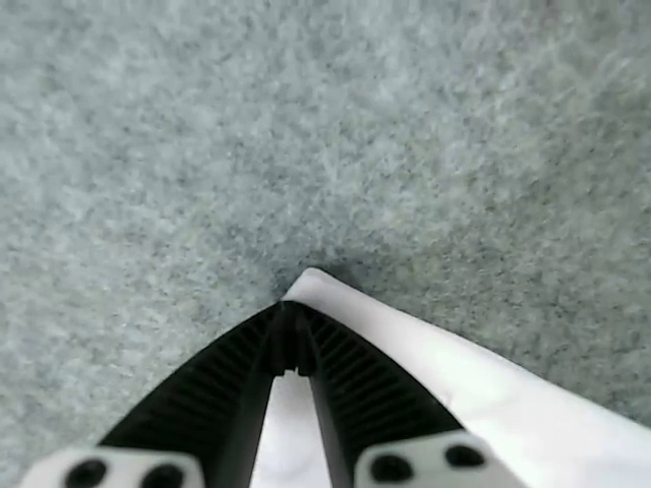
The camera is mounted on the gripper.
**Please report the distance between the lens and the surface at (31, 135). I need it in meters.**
About 0.095m from the camera.

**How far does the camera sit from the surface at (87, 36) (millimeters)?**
Roughly 88mm.

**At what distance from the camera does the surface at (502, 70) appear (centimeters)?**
9.5cm.

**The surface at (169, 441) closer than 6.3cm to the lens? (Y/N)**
N

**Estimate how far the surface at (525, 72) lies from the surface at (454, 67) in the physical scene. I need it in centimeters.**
1.5cm or so.

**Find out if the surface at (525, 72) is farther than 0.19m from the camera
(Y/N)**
N

